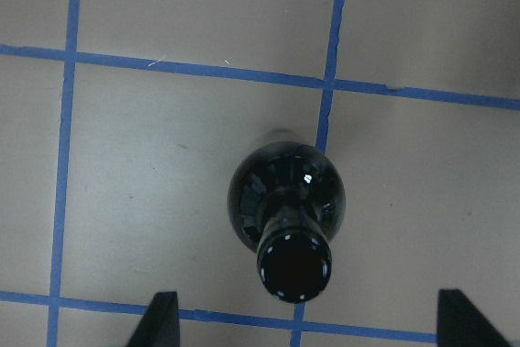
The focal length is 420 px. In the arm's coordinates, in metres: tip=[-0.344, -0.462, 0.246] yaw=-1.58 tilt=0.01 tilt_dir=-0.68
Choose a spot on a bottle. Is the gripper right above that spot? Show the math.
Bottle: pixel (286, 194)
Spot straight below the gripper: (304, 299)
Gap right in the picture: about -0.004 m
Gap up in the picture: about 0.027 m
Picture right, in the arm's axes = (cos(yaw), sin(yaw)) = (cos(-1.58), sin(-1.58)) = (-0.009, -1.000)
Picture up, in the arm's axes = (-sin(yaw), cos(yaw)) = (1.000, -0.009)
Move = gap right * picture right + gap up * picture up = -0.004 * (-0.009, -1.000) + 0.027 * (1.000, -0.009) = (0.027, 0.004) m
New position = tip + move = (-0.344, -0.462) + (0.027, 0.004) = (-0.317, -0.458) m
Length of the move = sqrt(0.027^2 + 0.004^2) = 0.027 m
Lined up (within 0.02 m)? 0.027 >= 0.02, so no
